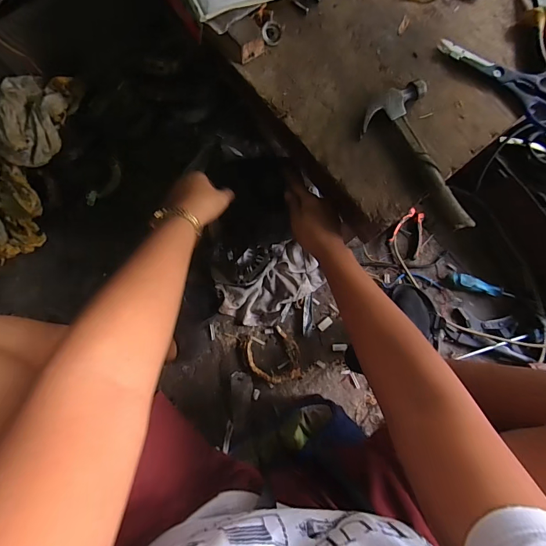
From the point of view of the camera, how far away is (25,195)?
654mm

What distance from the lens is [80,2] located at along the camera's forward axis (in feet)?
1.950

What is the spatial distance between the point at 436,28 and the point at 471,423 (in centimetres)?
51.8

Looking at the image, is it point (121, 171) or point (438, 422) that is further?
point (121, 171)

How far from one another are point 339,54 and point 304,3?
0.310 ft

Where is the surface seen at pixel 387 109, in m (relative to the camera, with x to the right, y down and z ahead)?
(0.152, -0.218, 0.446)

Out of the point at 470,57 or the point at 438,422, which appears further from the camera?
the point at 470,57

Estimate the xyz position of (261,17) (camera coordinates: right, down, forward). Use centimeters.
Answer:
(-1.7, -36.7, 47.0)

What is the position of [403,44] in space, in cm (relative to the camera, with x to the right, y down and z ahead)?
(18.9, -33.1, 47.9)

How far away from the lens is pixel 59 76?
63.2 cm

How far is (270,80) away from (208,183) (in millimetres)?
169

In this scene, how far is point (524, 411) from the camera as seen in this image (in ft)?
1.293

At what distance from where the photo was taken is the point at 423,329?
0.725 m

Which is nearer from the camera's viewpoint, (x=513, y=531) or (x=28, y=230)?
(x=513, y=531)

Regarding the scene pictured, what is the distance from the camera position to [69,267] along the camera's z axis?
79.7 centimetres

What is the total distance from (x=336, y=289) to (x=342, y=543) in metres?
0.270

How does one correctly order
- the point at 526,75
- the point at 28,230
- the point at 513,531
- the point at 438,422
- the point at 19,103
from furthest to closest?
the point at 28,230 > the point at 19,103 > the point at 526,75 > the point at 438,422 > the point at 513,531

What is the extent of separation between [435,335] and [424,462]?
1.547 ft

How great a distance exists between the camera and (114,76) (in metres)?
0.688

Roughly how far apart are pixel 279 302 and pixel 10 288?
22.67 inches

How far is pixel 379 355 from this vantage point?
37.6 centimetres

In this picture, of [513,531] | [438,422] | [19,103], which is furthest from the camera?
[19,103]

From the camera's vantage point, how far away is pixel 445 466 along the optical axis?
0.296m
